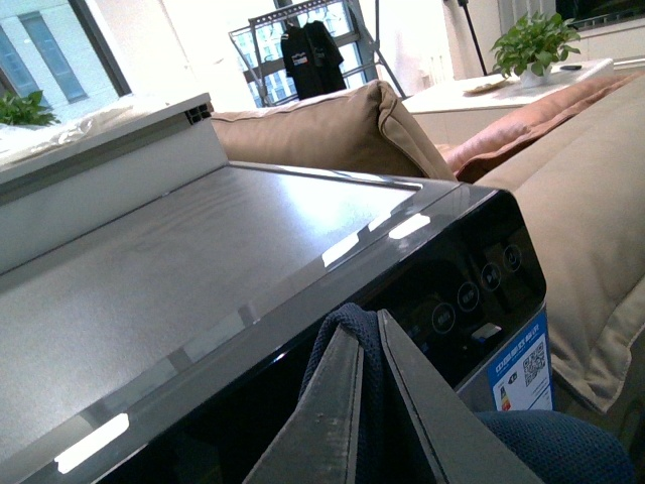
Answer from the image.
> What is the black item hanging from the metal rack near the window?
It is a black short-sleeved shirt.
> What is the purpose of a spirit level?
A spirit level is used to check whether a surface is horizontal or vertical.
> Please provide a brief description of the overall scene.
The photo shows a bright indoor room, viewed at a tilt, with a grey household appliance in the foreground and beige cushioned seating behind it. Potted greenery, a clothing rack and large windows are visible in the background.
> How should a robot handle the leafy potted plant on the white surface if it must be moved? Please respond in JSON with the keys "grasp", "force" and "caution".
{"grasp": "hold the pot rather than the leaves", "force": "gentle but secure", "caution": "keep the pot upright and avoid crushing the foliage"}
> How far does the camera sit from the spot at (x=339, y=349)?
approx. 8.1cm
